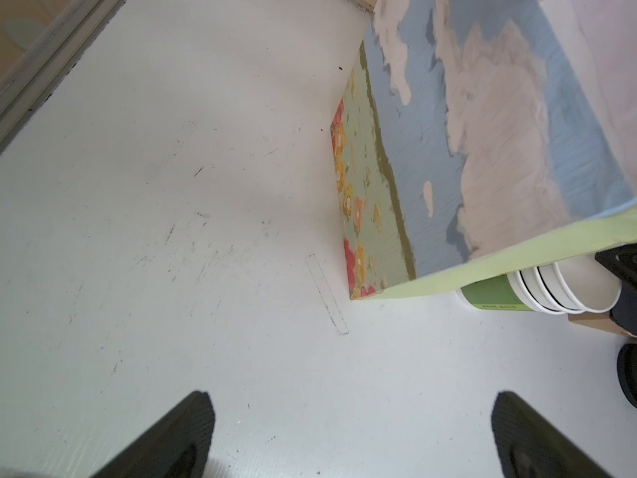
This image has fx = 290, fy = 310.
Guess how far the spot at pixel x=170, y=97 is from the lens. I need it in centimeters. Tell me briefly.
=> Somewhere near 34.1 centimetres.
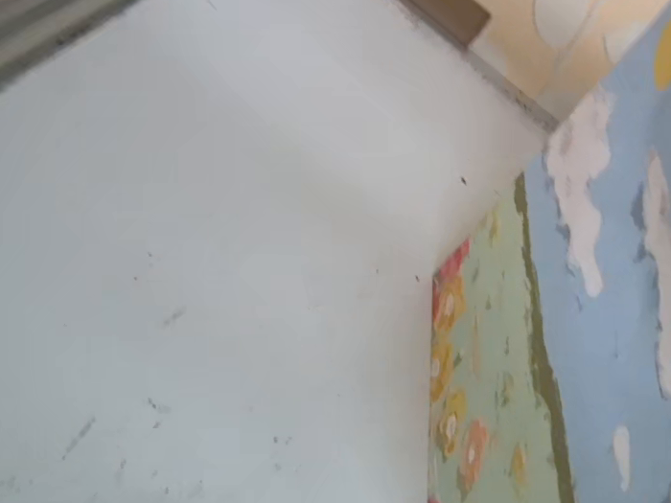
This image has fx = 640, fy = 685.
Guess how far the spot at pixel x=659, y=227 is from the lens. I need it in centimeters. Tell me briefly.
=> Somewhere near 22.8 centimetres.
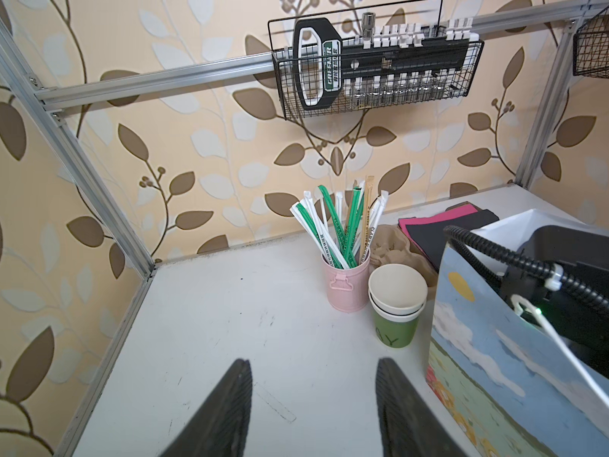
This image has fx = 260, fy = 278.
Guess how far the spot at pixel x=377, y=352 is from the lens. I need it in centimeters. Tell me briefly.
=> Somewhere near 44.4 centimetres.
